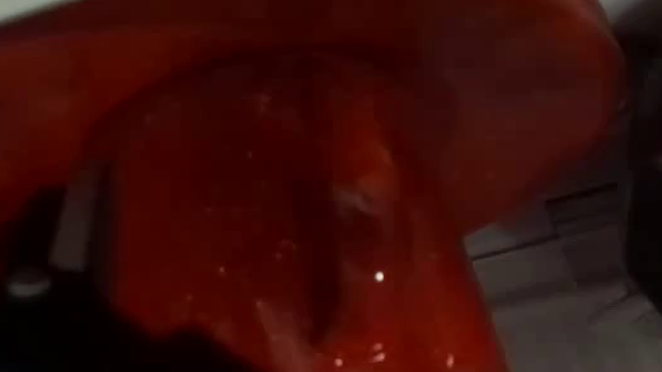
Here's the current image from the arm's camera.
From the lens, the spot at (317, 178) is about 0.180 m away.
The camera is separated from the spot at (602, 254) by 0.347 m.
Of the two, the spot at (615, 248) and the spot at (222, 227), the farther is the spot at (615, 248).
